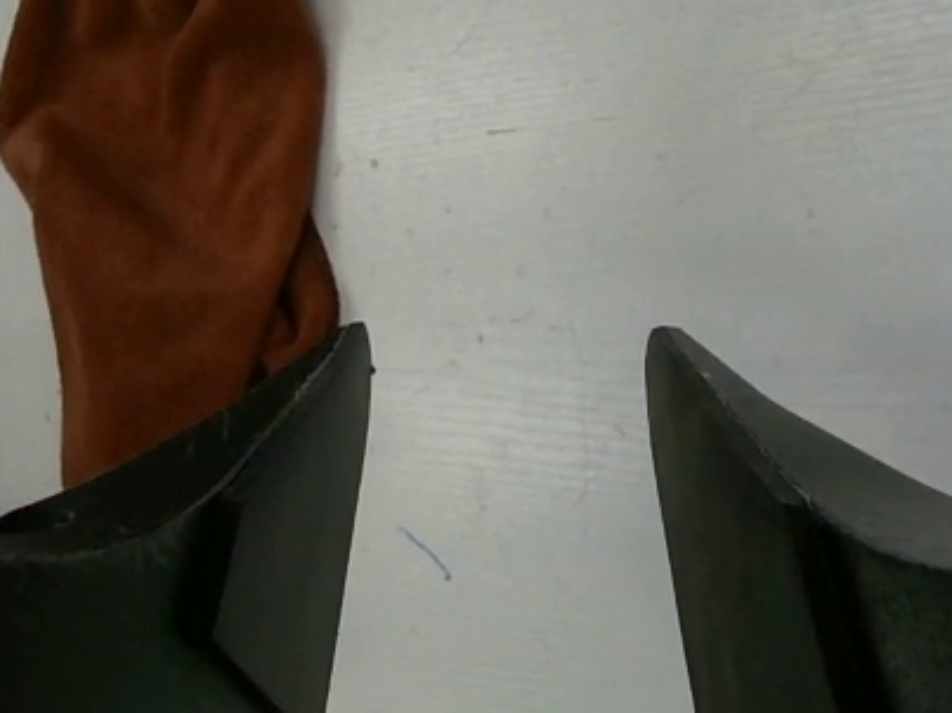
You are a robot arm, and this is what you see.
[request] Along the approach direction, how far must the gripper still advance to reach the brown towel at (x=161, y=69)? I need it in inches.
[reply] 6.9 inches ahead.
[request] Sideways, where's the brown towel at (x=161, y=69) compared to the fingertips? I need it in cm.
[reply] 12.5 centimeters to the left.
